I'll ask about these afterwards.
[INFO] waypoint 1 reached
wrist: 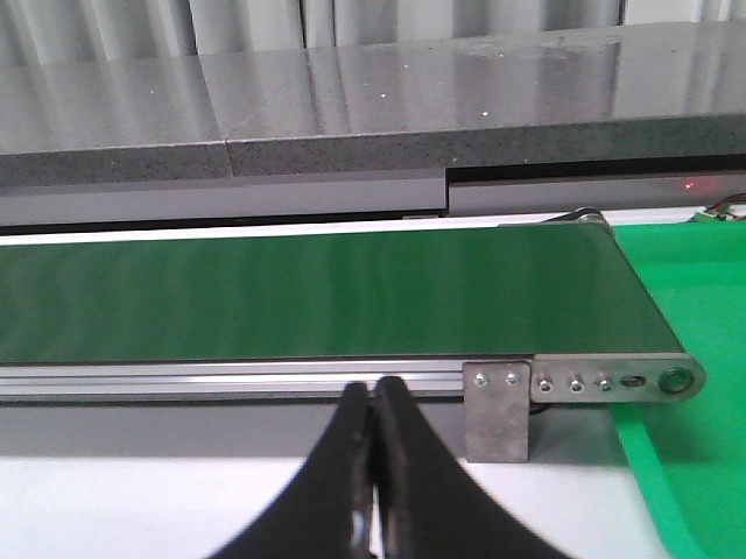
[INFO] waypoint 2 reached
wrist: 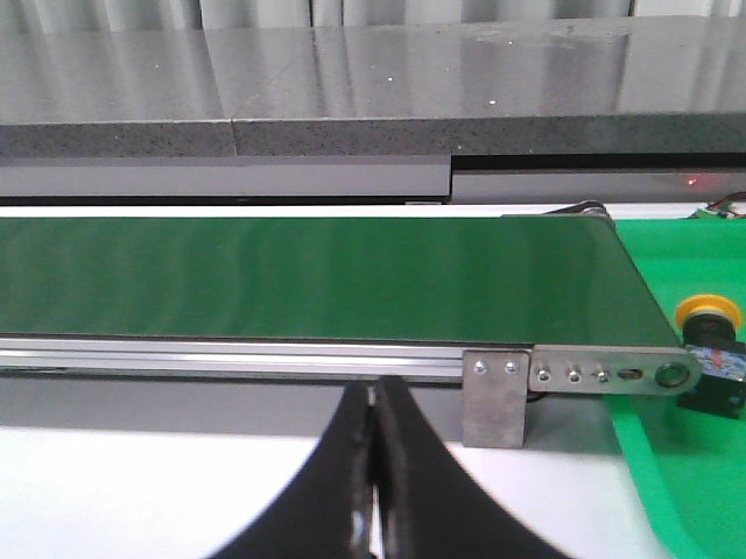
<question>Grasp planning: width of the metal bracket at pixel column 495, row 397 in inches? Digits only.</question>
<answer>1.3</answer>
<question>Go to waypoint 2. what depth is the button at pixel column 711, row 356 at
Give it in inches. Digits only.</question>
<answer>13.4</answer>
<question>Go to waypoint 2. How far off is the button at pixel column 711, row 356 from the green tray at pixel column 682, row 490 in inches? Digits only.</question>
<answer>3.4</answer>
